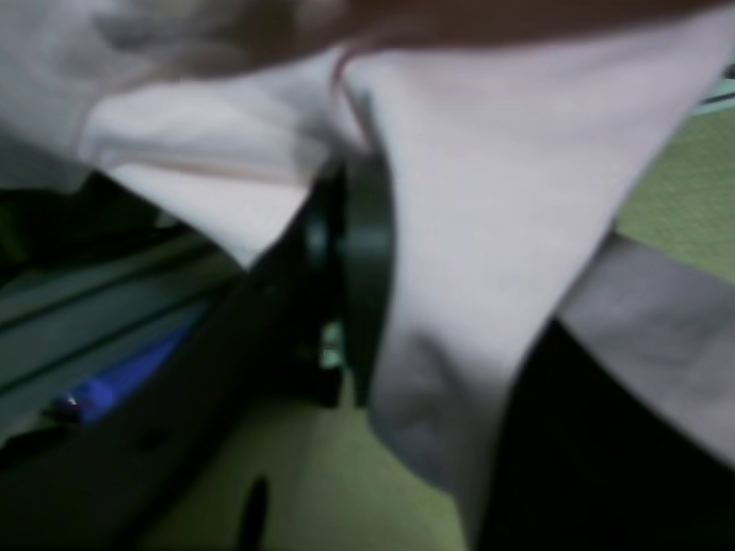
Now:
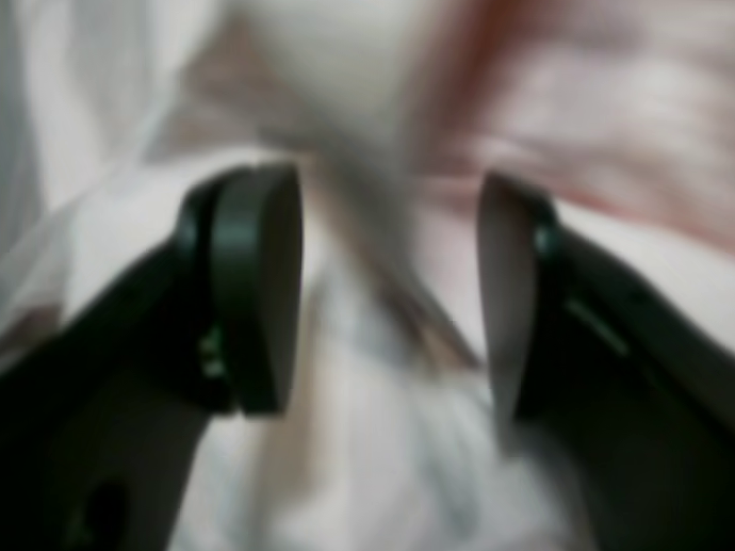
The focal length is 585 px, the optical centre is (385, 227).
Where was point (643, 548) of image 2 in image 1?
on the gripper
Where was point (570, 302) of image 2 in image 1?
on the gripper
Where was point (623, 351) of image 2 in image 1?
on the gripper
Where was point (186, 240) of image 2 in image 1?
on the gripper
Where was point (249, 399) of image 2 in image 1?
on the gripper
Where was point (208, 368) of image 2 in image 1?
on the gripper
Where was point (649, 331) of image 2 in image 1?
on the gripper
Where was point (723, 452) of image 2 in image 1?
on the gripper
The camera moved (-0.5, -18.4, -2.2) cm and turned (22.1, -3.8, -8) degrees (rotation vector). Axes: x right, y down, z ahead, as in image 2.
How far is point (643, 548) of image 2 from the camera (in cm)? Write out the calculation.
In image 1: it moves with the camera, so can't triangulate
Depth ≈ 7.1 cm
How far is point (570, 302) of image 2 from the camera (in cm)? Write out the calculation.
In image 1: it moves with the camera, so can't triangulate
Depth ≈ 7.8 cm
